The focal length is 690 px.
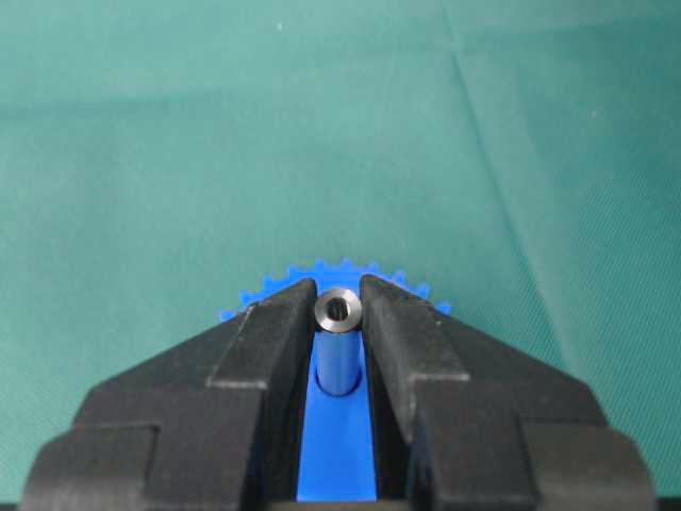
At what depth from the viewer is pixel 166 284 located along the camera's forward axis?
0.259m

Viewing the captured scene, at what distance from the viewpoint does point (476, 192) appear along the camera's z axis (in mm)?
274

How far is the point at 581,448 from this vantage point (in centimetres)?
7.6

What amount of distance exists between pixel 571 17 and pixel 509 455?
28.6 centimetres

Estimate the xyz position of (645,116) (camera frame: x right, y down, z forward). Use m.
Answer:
(0.129, -0.062, 0.288)

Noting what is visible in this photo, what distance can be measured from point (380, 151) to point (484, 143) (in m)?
0.043

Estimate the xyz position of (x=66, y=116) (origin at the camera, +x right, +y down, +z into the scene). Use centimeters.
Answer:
(-11.5, -6.3, 29.4)

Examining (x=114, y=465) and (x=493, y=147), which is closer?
(x=114, y=465)

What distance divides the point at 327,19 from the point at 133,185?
4.60 inches

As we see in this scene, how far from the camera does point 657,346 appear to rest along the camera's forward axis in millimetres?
245

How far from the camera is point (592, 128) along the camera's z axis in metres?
0.286

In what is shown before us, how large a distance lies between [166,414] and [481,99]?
0.801ft

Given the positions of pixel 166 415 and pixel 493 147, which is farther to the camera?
pixel 493 147

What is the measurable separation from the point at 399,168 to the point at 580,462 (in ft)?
0.703

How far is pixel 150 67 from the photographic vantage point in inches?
12.00

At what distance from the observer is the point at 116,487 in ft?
0.230

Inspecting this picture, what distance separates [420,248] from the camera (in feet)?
0.865

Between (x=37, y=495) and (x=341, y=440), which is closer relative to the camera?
(x=37, y=495)

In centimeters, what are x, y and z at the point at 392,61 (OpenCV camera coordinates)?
(2.5, -9.0, 30.3)

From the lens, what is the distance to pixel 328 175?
0.279 metres

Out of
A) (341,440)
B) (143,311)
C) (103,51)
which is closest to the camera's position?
(341,440)

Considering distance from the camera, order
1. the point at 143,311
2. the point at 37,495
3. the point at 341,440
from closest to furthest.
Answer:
the point at 37,495
the point at 341,440
the point at 143,311

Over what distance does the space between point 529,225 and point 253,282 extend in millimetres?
108
